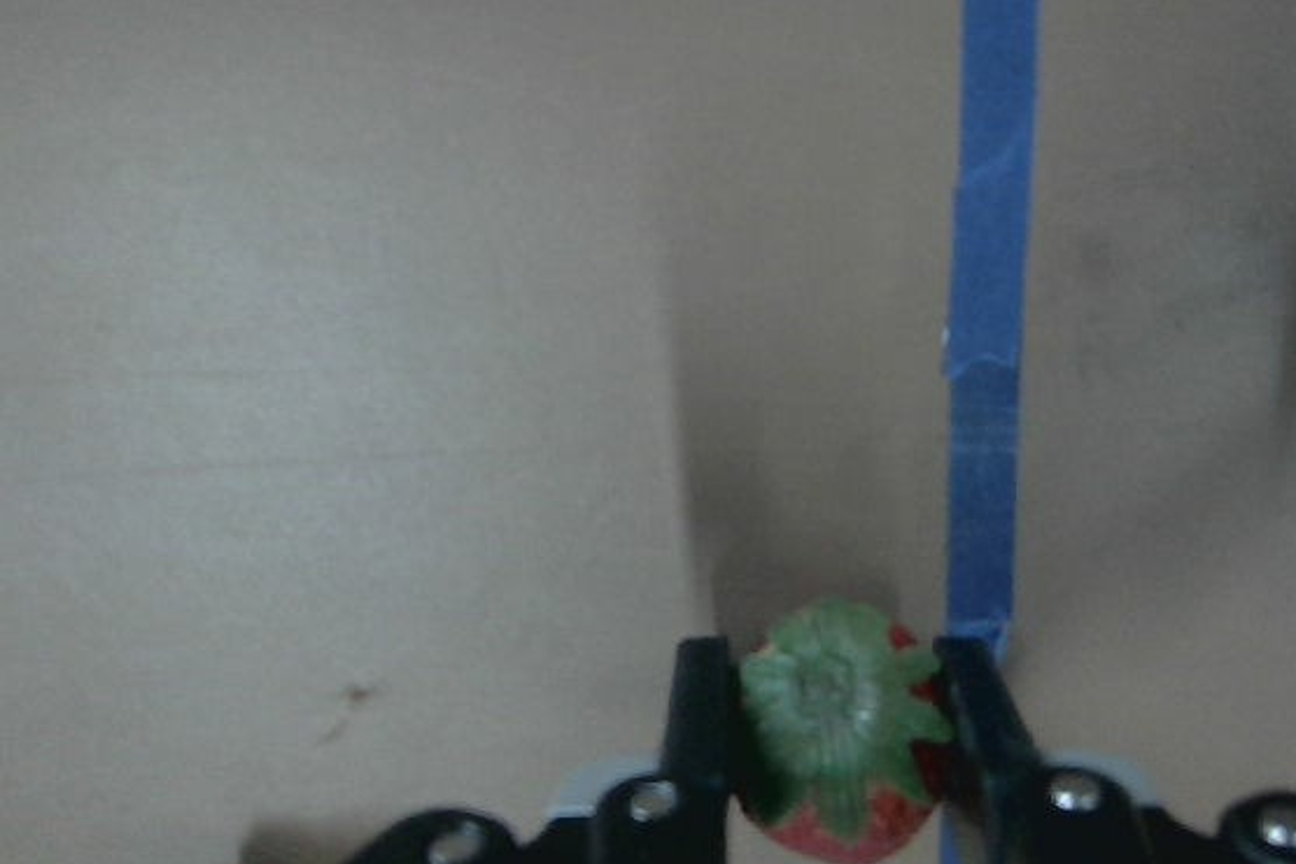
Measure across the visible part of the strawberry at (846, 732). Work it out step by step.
Real span ≈ 2.7 cm
Edges: (746, 729), (951, 737)
Span in the image = √((951 - 746)² + (737 - 729)²) = 205 px
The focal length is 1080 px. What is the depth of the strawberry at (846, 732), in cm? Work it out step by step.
Distance = focal length · real span / span in the image = 1080 · 2.7 / 205 = 14.2 cm
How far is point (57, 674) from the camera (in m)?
0.158
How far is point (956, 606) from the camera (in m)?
0.161
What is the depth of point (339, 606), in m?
0.157
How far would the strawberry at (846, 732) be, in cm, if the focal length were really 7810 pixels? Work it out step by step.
Distance = focal length · real span / span in the image = 7810 · 2.7 / 205 = 102.9 cm
